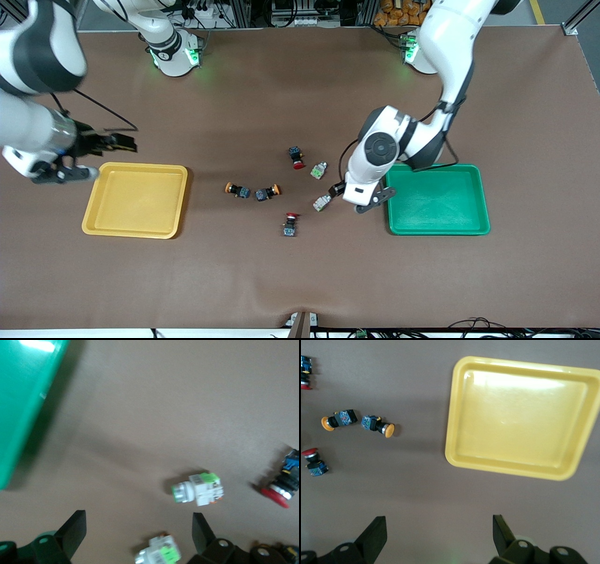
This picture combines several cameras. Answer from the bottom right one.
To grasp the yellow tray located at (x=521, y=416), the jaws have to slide right.
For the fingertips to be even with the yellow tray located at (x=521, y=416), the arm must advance 294 mm.
